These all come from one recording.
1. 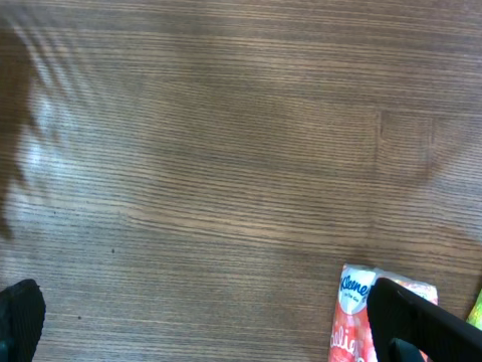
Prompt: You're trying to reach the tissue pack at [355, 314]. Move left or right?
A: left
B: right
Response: B

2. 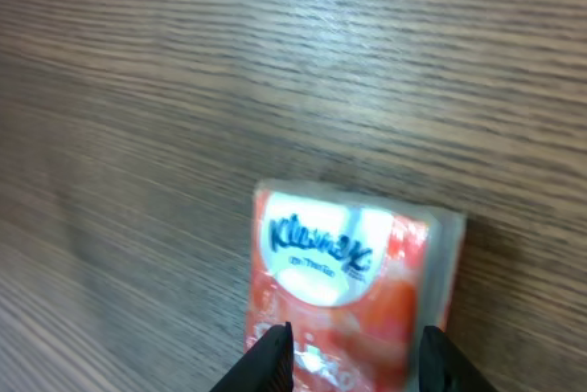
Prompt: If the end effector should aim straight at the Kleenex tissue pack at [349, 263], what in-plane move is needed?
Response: Left: 0.001m; up: 0.014m.

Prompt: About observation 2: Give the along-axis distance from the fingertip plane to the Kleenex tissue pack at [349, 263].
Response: 0.011m.

